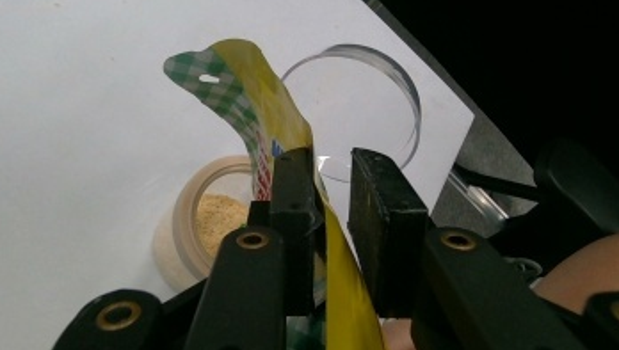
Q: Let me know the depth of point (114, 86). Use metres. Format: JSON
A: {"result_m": 0.297}
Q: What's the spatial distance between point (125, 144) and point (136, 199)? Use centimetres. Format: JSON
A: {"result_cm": 4.4}
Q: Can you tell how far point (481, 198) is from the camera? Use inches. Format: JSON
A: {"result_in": 56.4}
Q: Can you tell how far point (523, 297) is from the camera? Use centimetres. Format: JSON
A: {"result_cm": 6.2}
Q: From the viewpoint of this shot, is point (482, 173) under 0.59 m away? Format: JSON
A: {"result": false}
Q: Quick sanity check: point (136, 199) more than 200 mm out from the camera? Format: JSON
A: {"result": true}
